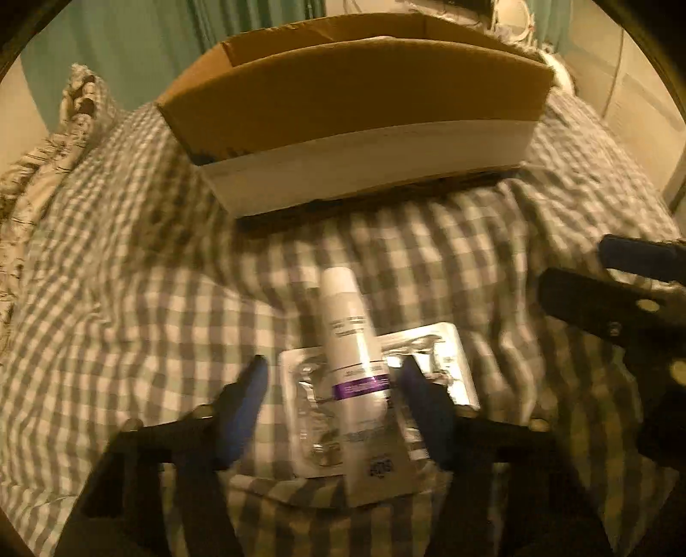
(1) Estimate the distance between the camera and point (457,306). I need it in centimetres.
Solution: The camera sees point (457,306) at a depth of 13.1 centimeters.
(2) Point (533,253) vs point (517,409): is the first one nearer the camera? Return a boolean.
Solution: false
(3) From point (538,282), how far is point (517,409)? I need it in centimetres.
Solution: Measured point to point, point (538,282) and point (517,409) are 7.1 centimeters apart.
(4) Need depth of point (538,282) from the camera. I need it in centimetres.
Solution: By my estimate, point (538,282) is 11.6 centimeters from the camera.
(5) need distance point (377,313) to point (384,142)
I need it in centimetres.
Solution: The distance from point (377,313) to point (384,142) is 9.0 centimeters.
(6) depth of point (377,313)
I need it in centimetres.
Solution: From the lens, point (377,313) is about 14.2 centimeters away.
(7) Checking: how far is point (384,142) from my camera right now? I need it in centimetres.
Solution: Point (384,142) appears at a camera distance of 11.5 centimeters.
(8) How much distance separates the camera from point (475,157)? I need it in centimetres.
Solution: In this image, the depth of point (475,157) is roughly 13.2 centimeters.
